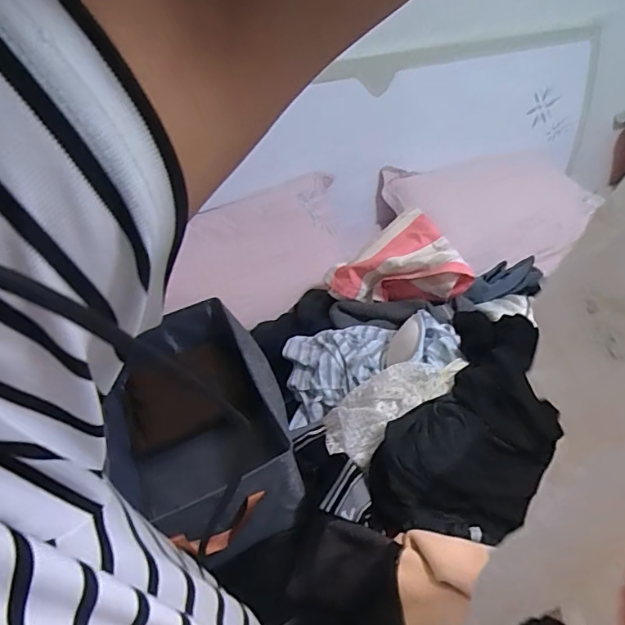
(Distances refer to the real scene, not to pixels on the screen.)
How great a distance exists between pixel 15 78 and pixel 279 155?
1347 mm

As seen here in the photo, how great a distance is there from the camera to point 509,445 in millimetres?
720

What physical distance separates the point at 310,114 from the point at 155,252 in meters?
1.268

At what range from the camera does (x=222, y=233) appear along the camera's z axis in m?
1.197

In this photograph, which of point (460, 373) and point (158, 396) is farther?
point (158, 396)

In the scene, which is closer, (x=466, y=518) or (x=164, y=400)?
(x=466, y=518)

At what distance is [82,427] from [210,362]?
0.916 meters

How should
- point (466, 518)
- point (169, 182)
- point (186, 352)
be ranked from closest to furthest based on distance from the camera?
point (169, 182) → point (466, 518) → point (186, 352)

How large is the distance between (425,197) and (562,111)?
641 mm

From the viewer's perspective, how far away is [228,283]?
1178 mm

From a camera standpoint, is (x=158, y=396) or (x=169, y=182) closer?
(x=169, y=182)

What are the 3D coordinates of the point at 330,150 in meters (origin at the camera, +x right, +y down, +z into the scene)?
(0.054, -0.475, 1.443)

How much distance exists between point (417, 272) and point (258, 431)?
471mm

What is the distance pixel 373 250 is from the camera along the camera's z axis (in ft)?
3.622

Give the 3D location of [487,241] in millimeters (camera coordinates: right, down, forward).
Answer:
(542, -219, 1516)

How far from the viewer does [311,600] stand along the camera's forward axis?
695 millimetres

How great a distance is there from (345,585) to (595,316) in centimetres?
59.8

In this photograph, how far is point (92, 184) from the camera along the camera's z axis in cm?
12.7

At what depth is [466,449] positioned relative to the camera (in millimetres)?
723

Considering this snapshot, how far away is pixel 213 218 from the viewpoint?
3.917 ft

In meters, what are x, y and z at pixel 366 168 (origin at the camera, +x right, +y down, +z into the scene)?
(0.172, -0.462, 1.579)

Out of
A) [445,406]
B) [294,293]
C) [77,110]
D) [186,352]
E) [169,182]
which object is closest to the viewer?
[77,110]

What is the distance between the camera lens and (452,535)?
26.50 inches
